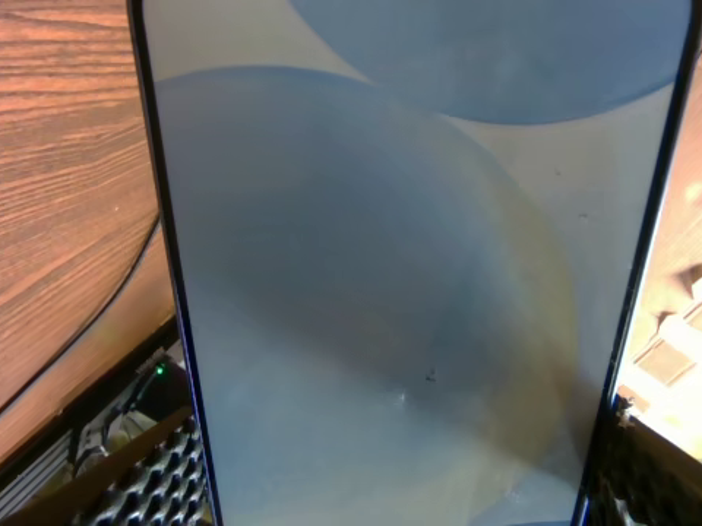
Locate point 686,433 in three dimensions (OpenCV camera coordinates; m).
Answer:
(0.742, 0.377, 0.997)

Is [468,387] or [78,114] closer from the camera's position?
[468,387]

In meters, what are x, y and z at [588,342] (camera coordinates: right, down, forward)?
(0.039, 0.013, 0.076)

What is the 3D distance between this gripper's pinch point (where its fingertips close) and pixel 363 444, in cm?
0.9

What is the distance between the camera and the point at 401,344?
79 millimetres

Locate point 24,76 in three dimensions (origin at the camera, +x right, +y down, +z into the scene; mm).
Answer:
(-151, -87, 229)

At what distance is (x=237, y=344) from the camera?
0.081m

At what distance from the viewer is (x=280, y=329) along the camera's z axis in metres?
0.079

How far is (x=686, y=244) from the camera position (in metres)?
0.816

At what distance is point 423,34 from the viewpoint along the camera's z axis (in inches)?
2.39

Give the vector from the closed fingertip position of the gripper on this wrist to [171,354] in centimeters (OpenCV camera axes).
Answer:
(-21.2, 7.2, 46.8)

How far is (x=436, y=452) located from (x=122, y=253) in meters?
0.377

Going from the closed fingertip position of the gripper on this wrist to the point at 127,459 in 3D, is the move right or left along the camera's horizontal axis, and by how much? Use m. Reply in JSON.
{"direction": "left", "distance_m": 0.038}

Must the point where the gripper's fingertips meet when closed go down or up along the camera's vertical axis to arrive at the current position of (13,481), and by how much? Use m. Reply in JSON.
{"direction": "down", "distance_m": 0.147}

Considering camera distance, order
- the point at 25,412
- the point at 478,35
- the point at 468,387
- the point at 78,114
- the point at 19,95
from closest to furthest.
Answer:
1. the point at 478,35
2. the point at 468,387
3. the point at 19,95
4. the point at 78,114
5. the point at 25,412

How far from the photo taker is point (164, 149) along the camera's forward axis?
2.74 inches

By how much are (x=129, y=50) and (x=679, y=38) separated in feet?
0.967

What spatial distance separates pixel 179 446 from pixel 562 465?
69 millimetres

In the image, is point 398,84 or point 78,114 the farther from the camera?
point 78,114

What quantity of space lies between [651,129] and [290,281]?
0.057 meters

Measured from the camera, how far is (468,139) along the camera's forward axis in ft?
0.214

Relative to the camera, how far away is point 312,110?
6.6cm

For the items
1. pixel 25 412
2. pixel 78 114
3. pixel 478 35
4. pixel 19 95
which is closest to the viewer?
pixel 478 35

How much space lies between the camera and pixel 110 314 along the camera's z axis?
441 mm

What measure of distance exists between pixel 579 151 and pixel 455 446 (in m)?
0.055

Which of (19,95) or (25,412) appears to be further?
(25,412)
